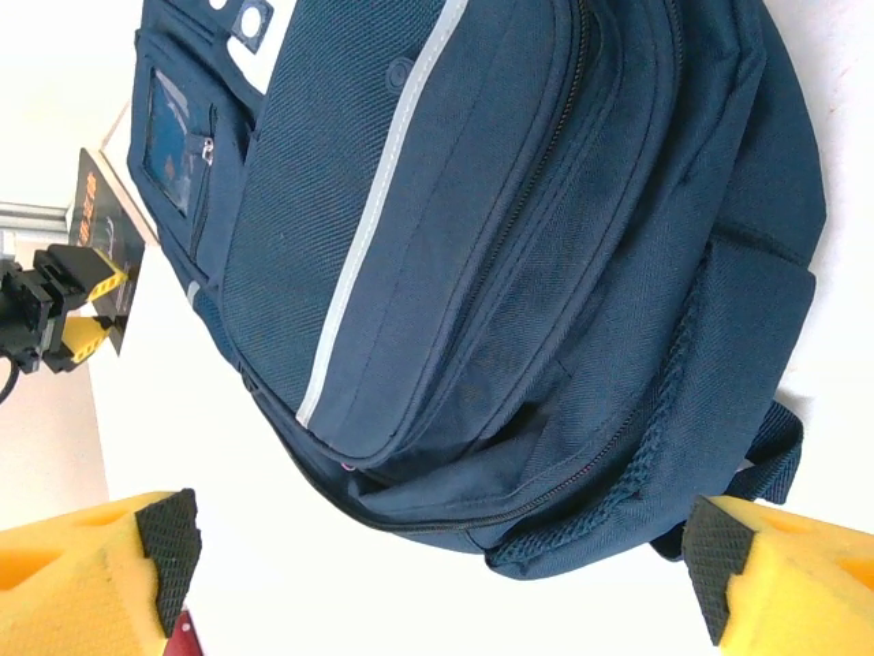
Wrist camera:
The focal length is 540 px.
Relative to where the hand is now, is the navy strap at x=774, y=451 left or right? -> right
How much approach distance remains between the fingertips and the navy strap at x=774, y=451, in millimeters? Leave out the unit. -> 74
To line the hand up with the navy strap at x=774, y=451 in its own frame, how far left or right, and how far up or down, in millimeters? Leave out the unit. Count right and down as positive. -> [113, 46]
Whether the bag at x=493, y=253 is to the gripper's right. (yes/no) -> Yes
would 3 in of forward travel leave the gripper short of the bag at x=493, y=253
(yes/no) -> Yes
